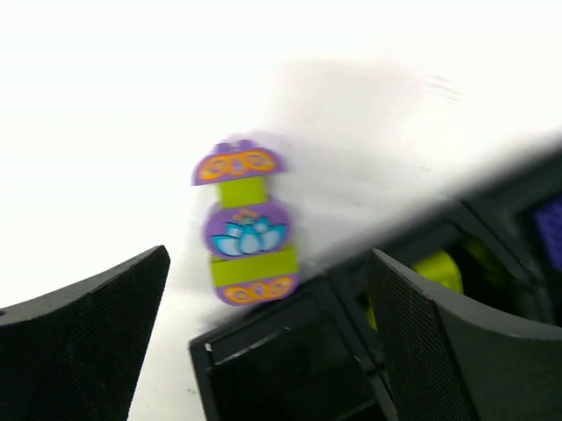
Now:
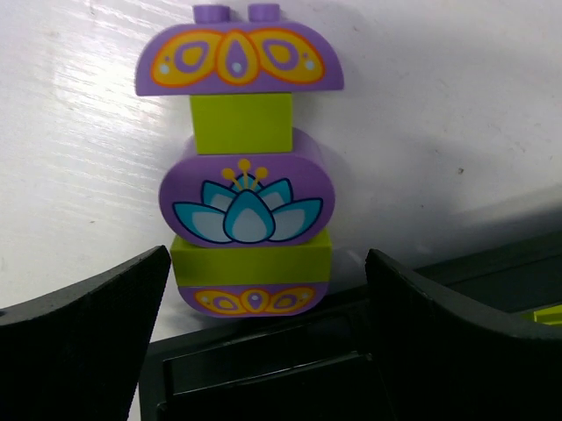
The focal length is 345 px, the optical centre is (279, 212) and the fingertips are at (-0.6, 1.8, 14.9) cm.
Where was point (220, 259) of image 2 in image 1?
[237, 266]
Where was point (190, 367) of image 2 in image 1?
[223, 344]
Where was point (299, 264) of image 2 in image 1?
[280, 263]
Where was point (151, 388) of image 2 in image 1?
[201, 362]
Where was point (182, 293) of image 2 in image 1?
[216, 292]
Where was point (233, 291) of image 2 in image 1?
[245, 286]
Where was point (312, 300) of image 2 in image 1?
[290, 285]
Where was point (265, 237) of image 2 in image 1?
[259, 249]
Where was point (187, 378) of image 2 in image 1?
[222, 351]
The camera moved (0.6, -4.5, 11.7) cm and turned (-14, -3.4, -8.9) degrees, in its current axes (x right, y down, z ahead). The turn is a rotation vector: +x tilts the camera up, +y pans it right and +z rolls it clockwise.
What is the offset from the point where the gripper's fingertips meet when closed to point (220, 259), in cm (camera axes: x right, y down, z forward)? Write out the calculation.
In image 1: (237, 266)
Lens distortion: small
With the camera's turn undone = (237, 266) rotated by (14, 3.4, 8.9) degrees = (257, 176)
Disparity in y = 176 - 259 = -83 px
Pixels from centre = 176 - 212 = -36 px
Depth = (focal length * move down - pixels from centre * move ahead) / disparity = (345 * (-4.5) - (-36) * 11.7) / (-83) = (-1552.5 - (-421.2)) / (-83) = -1131.3 / (-83) = 13.6 cm
Right of the camera = (x - centre x) * depth / focal length = (220 - 279) * 13.6 / 345 = -2.3 cm
Down from the camera = (y - centre y) * depth / focal length = (259 - 212) * 13.6 / 345 = 1.9 cm
From the fingertips = (right, down, depth) - fingertips = (-2.3, 1.9, 13.6) - (-0.6, 1.8, 14.9) = (-1.7, 0.1, -1.3) cm
Between the fingers? yes
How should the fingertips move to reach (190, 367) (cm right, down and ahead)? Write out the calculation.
In image 1: (223, 344)
Lens distortion: small
With the camera's turn undone = (223, 344) rotated by (14, 3.4, 8.9) degrees = (234, 246)
Disparity in y = 246 - 367 = -121 px
Pixels from centre = 246 - 212 = 34 px
Depth = (focal length * move down - pixels from centre * move ahead) / disparity = (345 * (-4.5) - 34 * 11.7) / (-121) = (-1552.5 - 397.8) / (-121) = -1950.3 / (-121) = 16.1 cm
Right of the camera = (x - centre x) * depth / focal length = (190 - 279) * 16.1 / 345 = -4.2 cm
Down from the camera = (y - centre y) * depth / focal length = (367 - 212) * 16.1 / 345 = 7.2 cm
From the fingertips = (right, down, depth) - fingertips = (-4.2, 7.2, 16.1) - (-0.6, 1.8, 14.9) = (-3.6, 5.4, 1.2) cm
Between the fingers? no
